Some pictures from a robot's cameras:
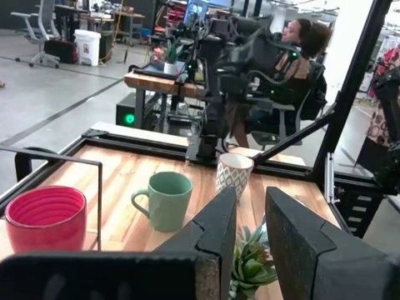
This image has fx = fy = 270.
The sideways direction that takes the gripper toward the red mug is left.
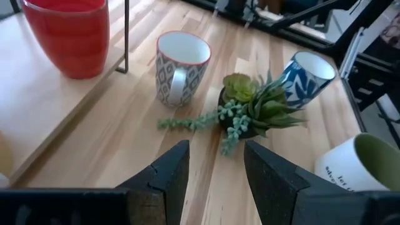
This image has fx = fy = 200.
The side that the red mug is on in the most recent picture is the left.
